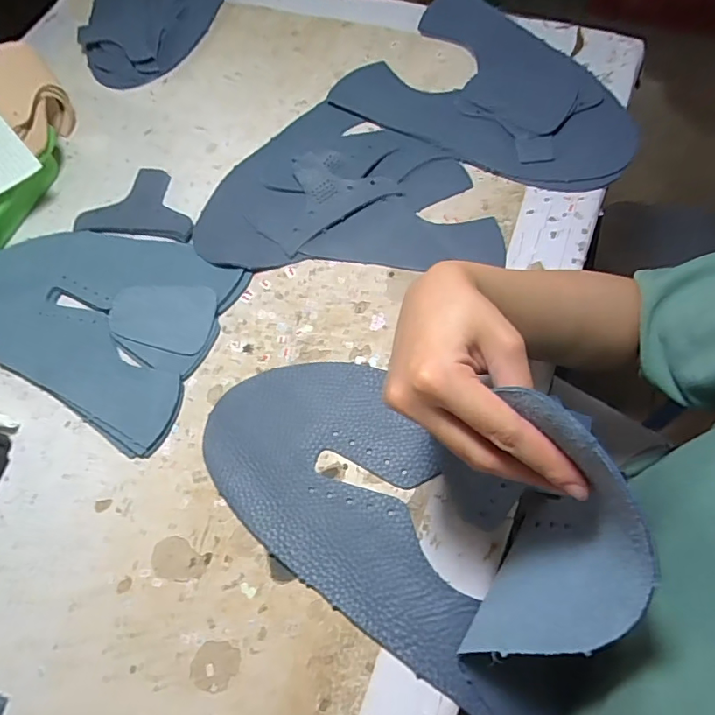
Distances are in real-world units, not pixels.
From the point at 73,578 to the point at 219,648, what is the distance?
12.8 centimetres

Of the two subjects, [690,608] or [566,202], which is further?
[566,202]

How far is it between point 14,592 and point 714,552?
46.3cm

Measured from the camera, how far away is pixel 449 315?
0.809 feet

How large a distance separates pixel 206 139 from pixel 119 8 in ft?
0.86

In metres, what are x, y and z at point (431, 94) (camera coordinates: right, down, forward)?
(0.076, -0.271, 0.519)

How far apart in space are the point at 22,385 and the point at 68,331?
6.1cm

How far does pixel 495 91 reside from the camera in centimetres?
48.7

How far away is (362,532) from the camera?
37.4 centimetres

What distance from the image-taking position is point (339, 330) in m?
0.44

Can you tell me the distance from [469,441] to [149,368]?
308 mm

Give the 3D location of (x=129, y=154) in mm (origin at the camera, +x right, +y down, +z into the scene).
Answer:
(-248, -221, 557)

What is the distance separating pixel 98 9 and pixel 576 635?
0.83 metres

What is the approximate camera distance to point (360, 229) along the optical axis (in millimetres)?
470

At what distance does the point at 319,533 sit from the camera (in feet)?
1.24

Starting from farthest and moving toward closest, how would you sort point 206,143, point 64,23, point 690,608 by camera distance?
point 64,23 → point 206,143 → point 690,608

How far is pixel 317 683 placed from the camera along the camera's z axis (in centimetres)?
34.1

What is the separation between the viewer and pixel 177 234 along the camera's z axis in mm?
495

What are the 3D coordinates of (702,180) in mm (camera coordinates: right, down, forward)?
(1014, -519, 1453)

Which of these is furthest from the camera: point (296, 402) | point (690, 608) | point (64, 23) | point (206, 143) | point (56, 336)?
point (64, 23)

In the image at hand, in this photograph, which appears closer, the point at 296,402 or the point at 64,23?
the point at 296,402

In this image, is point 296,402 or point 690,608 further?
point 296,402

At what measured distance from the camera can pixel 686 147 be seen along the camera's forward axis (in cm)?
144.0
